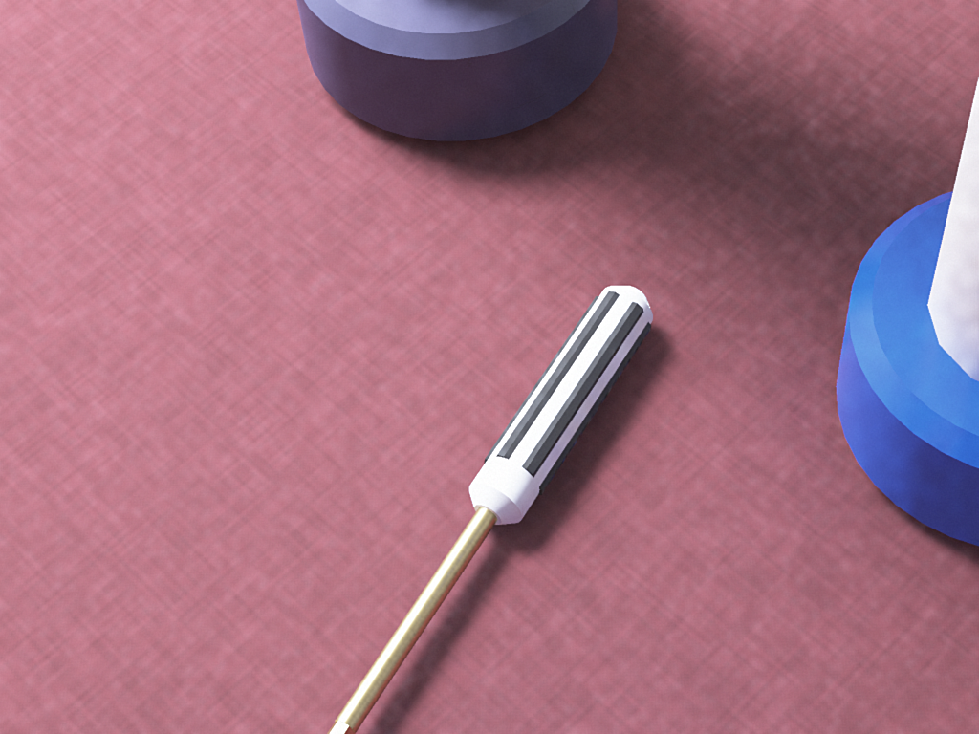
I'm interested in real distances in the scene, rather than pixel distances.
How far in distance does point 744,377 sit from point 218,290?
11.8cm

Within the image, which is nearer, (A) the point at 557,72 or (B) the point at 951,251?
(B) the point at 951,251

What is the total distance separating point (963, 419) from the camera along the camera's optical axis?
0.347m

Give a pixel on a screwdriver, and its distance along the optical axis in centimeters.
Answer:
(522, 463), 37.4 centimeters

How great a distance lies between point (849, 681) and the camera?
357 mm

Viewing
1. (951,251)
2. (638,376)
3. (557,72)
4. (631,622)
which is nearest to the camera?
(951,251)

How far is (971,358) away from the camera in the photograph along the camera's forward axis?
0.348 meters

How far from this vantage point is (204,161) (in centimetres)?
44.0

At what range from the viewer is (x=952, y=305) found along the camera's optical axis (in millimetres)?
345

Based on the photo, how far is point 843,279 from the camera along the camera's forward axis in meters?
0.410

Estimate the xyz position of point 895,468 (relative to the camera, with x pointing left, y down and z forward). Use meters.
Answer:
(-0.079, 0.020, 0.365)

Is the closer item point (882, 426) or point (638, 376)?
point (882, 426)

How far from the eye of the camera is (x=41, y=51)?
0.464 metres

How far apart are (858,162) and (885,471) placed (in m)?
0.090

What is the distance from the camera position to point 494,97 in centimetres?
42.3

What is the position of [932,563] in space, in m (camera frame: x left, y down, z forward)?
(-0.087, 0.039, 0.370)

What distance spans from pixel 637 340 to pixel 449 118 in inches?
2.87
